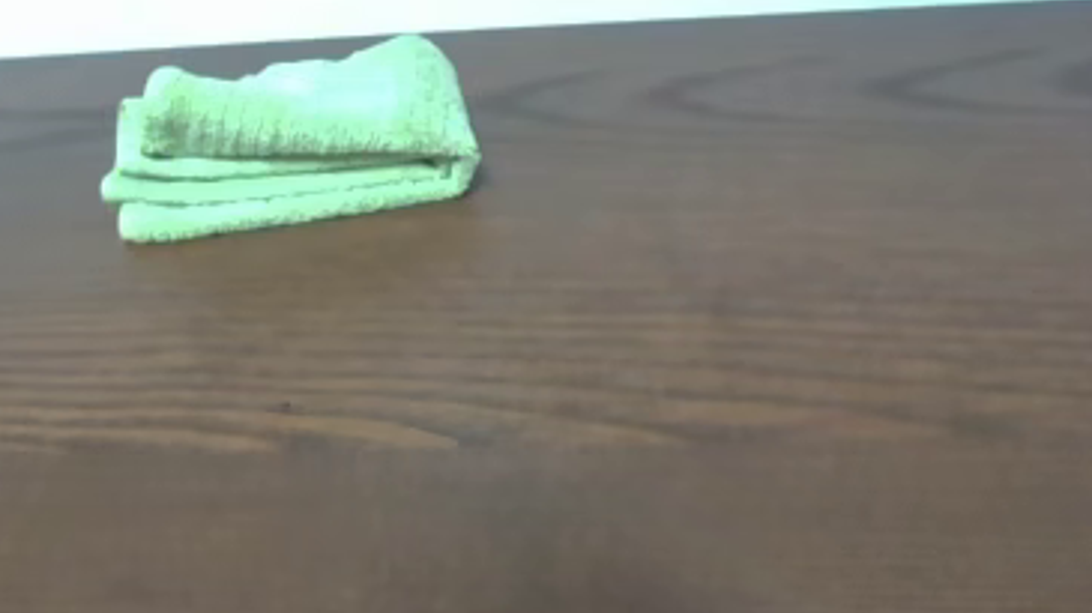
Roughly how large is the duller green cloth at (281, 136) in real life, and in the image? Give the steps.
Physical size ≈ 16.0 cm
Opposite edges: (116, 161), (465, 110)
Size in the image = √((465 − 116)² + (161 − 110)²) = 353 px
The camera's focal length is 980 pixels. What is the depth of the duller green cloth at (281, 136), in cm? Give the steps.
Depth = focal length × physical size / size in the image = 980 × 16.0 / 353 = 44.4 cm
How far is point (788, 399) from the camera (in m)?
0.332
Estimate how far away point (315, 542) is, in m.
0.303
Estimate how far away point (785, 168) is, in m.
0.440
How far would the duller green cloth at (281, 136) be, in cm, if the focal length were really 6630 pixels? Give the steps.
Depth = focal length × physical size / size in the image = 6630 × 16.0 / 353 = 300.5 cm
